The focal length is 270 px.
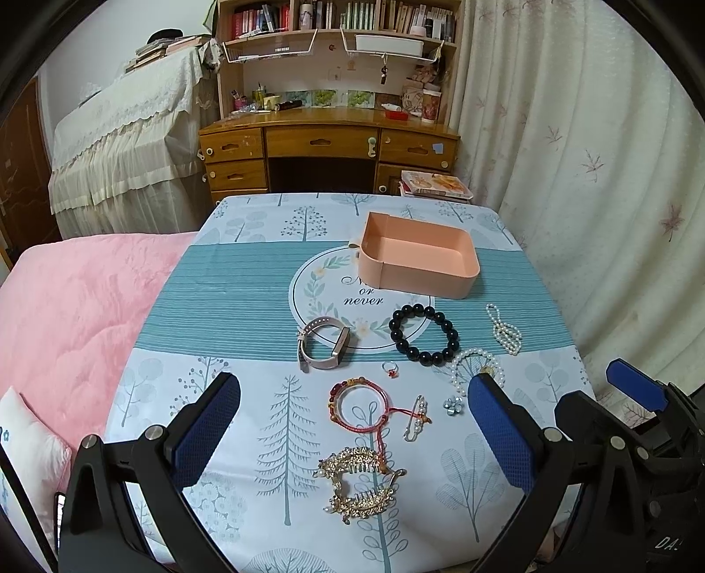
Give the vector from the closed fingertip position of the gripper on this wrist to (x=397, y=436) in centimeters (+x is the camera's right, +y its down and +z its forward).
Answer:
(4.8, 10.5, 11.7)

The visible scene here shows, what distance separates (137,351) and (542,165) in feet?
3.04

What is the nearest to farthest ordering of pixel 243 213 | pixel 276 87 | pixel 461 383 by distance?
pixel 461 383
pixel 243 213
pixel 276 87

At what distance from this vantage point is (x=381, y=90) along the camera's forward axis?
47.77 inches

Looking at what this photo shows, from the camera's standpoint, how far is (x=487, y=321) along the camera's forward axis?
0.35 metres

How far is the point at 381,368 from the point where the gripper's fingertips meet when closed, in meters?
0.18

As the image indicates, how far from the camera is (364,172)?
128.3 cm

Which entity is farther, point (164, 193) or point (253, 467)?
point (164, 193)

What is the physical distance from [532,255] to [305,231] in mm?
519

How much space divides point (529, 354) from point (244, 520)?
1.312 ft

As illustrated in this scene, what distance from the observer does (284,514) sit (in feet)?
0.61

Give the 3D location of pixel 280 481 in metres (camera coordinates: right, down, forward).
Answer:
(-0.067, 0.174, 0.210)

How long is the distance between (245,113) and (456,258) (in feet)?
4.56

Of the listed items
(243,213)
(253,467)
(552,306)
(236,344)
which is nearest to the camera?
(253,467)

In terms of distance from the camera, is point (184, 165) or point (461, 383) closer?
point (461, 383)

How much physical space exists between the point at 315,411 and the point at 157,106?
5.006 feet

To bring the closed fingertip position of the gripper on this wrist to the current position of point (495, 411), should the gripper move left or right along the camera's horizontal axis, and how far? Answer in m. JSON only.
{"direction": "right", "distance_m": 0.053}

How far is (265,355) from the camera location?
1.005 feet

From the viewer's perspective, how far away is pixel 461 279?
1.150 ft

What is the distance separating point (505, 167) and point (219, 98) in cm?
138.8

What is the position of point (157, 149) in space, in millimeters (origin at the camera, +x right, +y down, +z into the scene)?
(-917, -711, 898)

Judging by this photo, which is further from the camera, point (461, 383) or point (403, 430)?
point (461, 383)

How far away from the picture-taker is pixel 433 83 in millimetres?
1082

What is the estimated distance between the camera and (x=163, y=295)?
1.192ft

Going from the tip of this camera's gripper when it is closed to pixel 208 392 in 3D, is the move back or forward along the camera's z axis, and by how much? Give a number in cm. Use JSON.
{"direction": "back", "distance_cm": 4.1}

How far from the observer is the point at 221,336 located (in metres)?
0.32

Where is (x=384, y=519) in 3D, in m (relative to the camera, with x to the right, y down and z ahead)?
(0.032, 0.205, 0.188)
